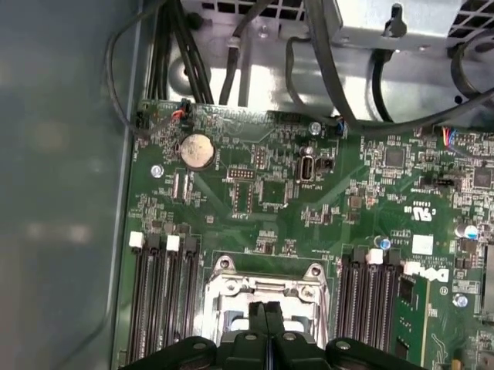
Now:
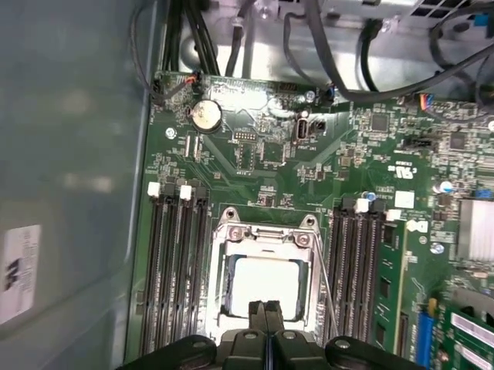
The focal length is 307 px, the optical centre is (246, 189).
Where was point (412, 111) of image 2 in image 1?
[431, 144]
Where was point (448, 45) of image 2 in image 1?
[470, 68]
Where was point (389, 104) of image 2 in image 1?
[405, 136]
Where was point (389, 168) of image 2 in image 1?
[405, 209]
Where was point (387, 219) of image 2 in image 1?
[405, 272]
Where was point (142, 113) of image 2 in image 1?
[124, 148]
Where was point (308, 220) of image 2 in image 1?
[313, 270]
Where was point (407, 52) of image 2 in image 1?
[423, 75]
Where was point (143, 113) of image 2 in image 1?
[125, 148]
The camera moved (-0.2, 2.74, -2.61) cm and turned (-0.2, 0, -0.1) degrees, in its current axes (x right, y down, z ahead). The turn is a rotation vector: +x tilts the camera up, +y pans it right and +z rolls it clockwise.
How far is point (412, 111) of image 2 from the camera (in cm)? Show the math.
Match in image 1: (431, 144)
Lens distortion: small
Corrected for the turn = (431, 144) rotated by (0.2, 0, 0.1) degrees = (431, 143)
Disparity in y = 143 - 111 = 32 px
Pixels from centre = 143 - 189 = -46 px
Depth = (focal length * move down - pixels from centre * move ahead) / disparity = (307 * 2.74 - (-46) * (-2.61)) / 32 = (841.18 - 120.06) / 32 = 721.12 / 32 = 22.5 cm
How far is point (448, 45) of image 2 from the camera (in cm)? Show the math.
Match in image 1: (470, 68)
Lens distortion: small
Corrected for the turn = (470, 68) rotated by (0.2, 0, 0.1) degrees = (471, 67)
Disparity in x = 471 - 448 = 23 px
Pixels from centre = 471 - 246 = 225 px
Depth = (focal length * move right - pixels from centre * move ahead) / disparity = (307 * (-0.2) - 225 * (-2.61)) / 23 = (-61.4 - (-587.25)) / 23 = 525.85 / 23 = 22.9 cm
